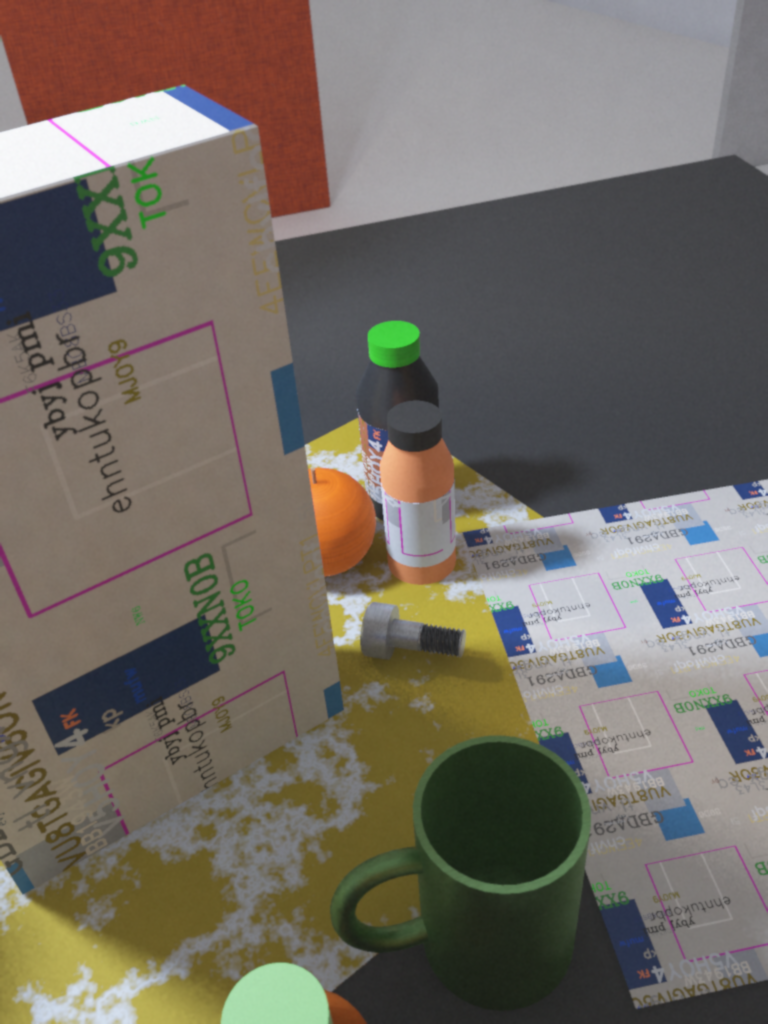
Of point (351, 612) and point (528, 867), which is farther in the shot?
point (351, 612)

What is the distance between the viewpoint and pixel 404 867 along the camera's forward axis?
0.359 m

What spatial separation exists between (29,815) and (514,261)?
2.136 feet

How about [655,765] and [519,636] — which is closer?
[655,765]

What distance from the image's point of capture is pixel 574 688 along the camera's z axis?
0.519m

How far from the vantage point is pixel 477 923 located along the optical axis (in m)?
0.353

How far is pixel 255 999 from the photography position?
0.898 feet

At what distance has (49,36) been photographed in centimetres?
220.2

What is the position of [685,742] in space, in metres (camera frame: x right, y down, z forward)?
(0.152, 0.116, 0.490)

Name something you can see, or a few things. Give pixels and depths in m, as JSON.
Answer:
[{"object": "bottle", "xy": [418, 495], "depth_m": 0.539}, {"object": "mug", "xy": [488, 838], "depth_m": 0.428}]

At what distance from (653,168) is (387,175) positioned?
2.452 ft

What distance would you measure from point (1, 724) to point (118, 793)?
83 millimetres

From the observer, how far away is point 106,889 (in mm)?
450

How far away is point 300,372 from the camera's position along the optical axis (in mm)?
772

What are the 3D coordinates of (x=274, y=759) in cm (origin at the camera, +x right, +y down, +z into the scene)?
(-5.6, 12.7, 49.8)

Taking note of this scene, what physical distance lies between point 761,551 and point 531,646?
0.529 feet

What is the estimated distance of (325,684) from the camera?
496mm

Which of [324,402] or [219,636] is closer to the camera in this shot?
[219,636]
